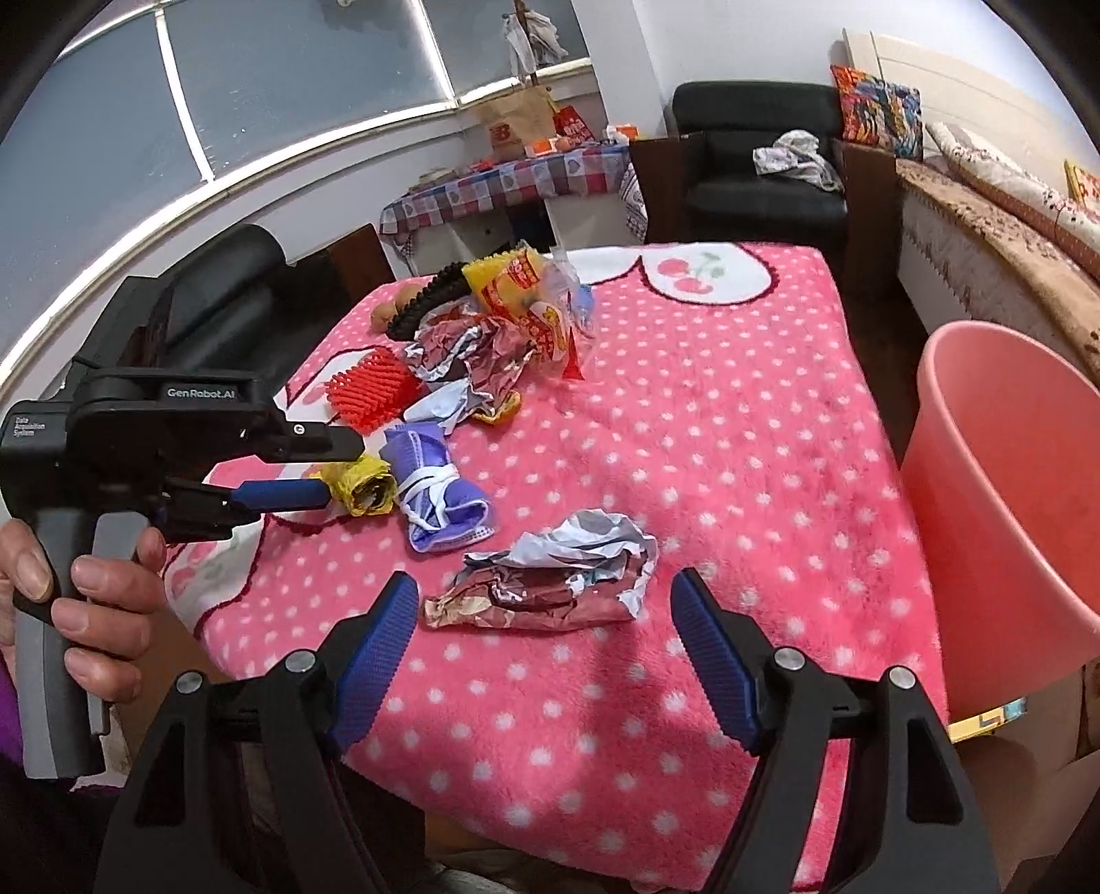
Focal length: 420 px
**Question:** what depth is the black armchair at 729,197 at
Round it.
**Answer:** 108 cm.

**Question:** What depth does the camera see the yellow bag at 361,485 at? Round it.
**Answer:** 19 cm.

**Question:** Estimate the physical length of the crumpled silver-and-brown wrapper at 551,585 from the picture. Round it.
**Answer:** 8 cm.

**Question:** what depth is the crumpled silver-and-brown wrapper at 551,585 at
Round it.
**Answer:** 14 cm.

**Question:** need distance the black armchair at 729,197 to the yellow bag at 361,485
Round it.
**Answer:** 142 cm.

